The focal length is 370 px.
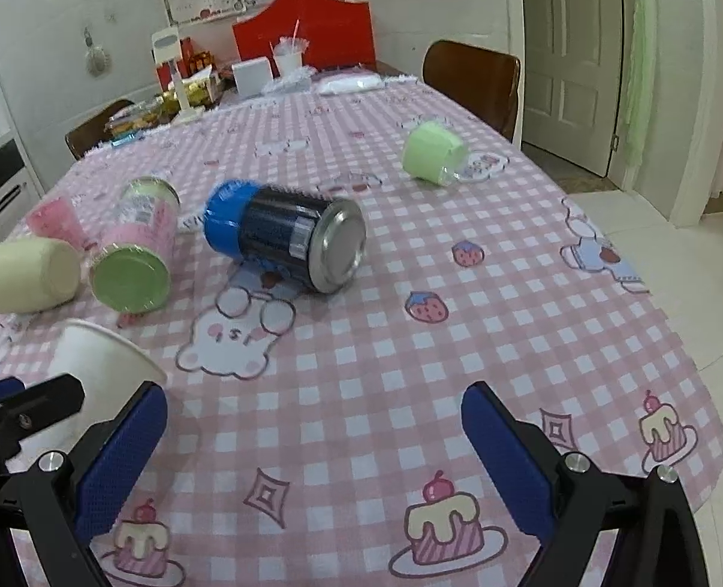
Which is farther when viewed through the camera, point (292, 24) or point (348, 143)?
point (292, 24)

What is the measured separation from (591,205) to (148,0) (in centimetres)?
215.9

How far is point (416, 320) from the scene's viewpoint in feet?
0.79

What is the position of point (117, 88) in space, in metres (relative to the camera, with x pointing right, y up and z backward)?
(-0.886, 0.769, -0.998)

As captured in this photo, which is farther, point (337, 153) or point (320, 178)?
point (337, 153)

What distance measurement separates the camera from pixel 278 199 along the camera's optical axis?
0.24 meters

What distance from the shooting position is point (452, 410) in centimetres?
19.1

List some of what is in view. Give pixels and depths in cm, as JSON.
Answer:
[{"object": "green cup", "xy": [434, 153], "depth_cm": 32.8}]

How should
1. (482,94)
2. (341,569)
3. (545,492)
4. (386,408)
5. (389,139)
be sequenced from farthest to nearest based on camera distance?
(482,94), (389,139), (386,408), (341,569), (545,492)

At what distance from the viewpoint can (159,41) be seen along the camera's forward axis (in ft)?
1.93

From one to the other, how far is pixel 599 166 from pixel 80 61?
266.5 centimetres

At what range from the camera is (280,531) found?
0.481ft

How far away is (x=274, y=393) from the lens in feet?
0.68

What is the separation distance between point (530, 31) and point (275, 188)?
2.36 m

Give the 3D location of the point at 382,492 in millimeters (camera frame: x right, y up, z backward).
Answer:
(13, -96, -161)

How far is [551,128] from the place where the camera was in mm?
1969

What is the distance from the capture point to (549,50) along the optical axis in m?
1.66

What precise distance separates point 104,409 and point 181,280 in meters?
0.18
